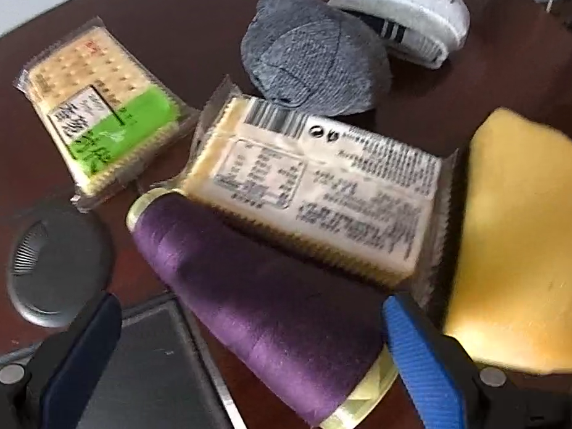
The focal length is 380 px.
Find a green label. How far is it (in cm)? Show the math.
Location: (148, 112)
Opposite edges: (77, 161), (170, 98)
Size in pixels = sqrt((170 - 77)**2 + (161 - 98)**2) = 112 px
True size ~ 5.2 cm
Depth = focal length * true size / size in pixels = 380 * 5.2 / 112 = 17.6 cm
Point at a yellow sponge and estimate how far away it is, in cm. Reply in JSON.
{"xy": [525, 307], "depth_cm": 10.9}
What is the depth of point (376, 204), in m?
0.144
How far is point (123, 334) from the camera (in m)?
0.147
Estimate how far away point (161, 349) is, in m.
0.144
